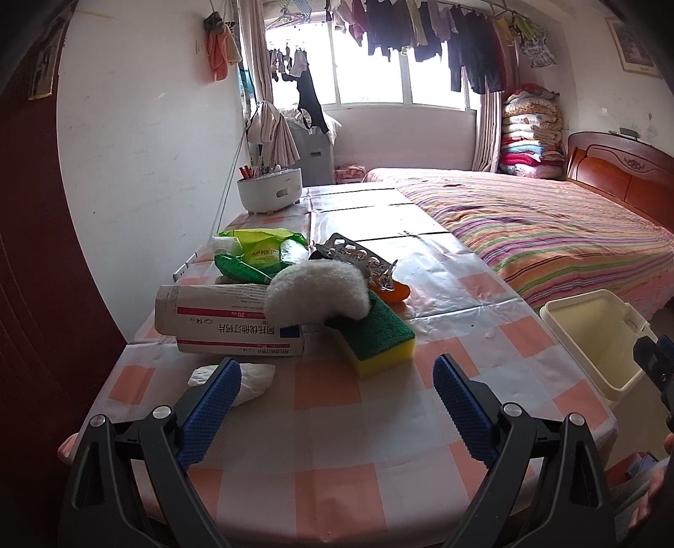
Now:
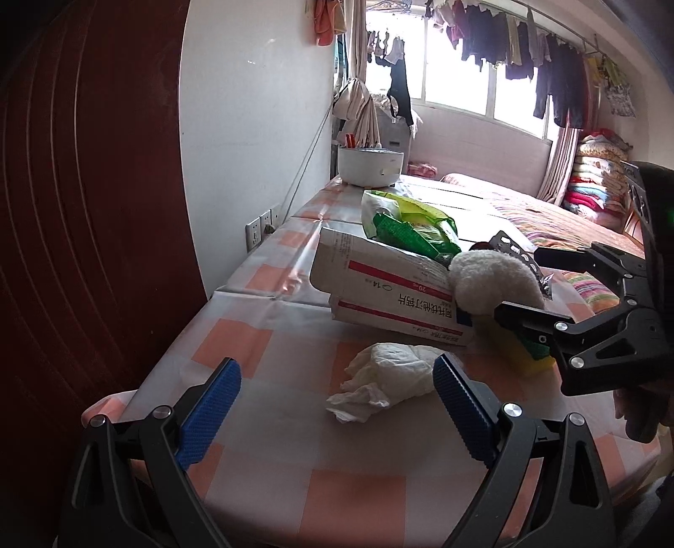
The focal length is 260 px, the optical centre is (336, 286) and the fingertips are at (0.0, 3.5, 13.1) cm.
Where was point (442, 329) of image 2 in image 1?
[265, 346]
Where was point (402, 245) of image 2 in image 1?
[235, 277]
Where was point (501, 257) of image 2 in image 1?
[311, 266]
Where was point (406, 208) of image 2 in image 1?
[254, 237]
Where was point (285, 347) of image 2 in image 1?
[160, 380]
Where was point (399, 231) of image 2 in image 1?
[229, 267]
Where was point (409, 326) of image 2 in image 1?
[235, 348]
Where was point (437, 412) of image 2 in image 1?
[255, 418]
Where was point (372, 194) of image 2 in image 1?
[216, 237]
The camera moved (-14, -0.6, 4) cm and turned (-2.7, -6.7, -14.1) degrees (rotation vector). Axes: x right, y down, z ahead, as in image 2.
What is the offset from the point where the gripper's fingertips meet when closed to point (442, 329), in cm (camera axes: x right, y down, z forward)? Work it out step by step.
Same point in image 1: (265, 346)
Lens distortion: too large to triangulate
Depth by eye ≈ 20.4 cm
Right of the camera ≈ 8.9 cm
Down from the camera ≈ 3.7 cm
From the fingertips = (right, down, depth) − fingertips = (8.9, 3.7, 20.4) − (0.0, 3.5, 13.1) = (8.9, 0.2, 7.3) cm
Would the fingertips close on that exact spot? no
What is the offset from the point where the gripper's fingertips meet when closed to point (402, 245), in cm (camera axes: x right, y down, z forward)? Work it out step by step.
Same point in image 1: (235, 277)
Lens distortion: small
Corrected for the turn = (235, 277) rotated by (2.7, 6.7, 14.1) degrees = (274, 245)
Parallax in x = 274 − 402 = -128 px
Pixels from centre = 274 − 336 = -62 px
Depth = (focal length × move right − pixels from centre × move ahead) ÷ parallax = (260 × (-14) − (-62) × 4) ÷ (-128) = (-3640 − (-248)) ÷ (-128) = -3392 ÷ (-128) = 26.5 cm
Right of the camera ≈ 6.9 cm
Down from the camera ≈ -4.3 cm
From the fingertips = (right, down, depth) − fingertips = (6.9, -4.3, 26.5) − (0.0, 3.5, 13.1) = (6.9, -7.8, 13.4) cm
Would the fingertips close on that exact spot? no
